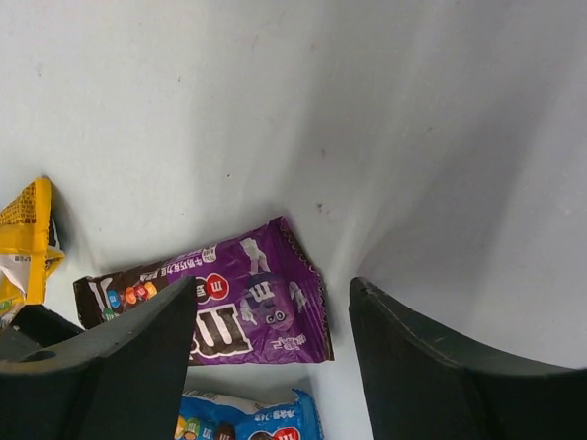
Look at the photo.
Keeping the gripper fixed, to line up with it the yellow bag seen at column 17, row 256 would have to be pushed in this view to the right.
With the blue bag seen at column 232, row 435 as the reference, the yellow bag seen at column 17, row 256 lies to the left in the picture.
For the blue bag seen at column 232, row 435 versus the yellow bag seen at column 17, row 256 in the camera frame, the vertical direction is down.
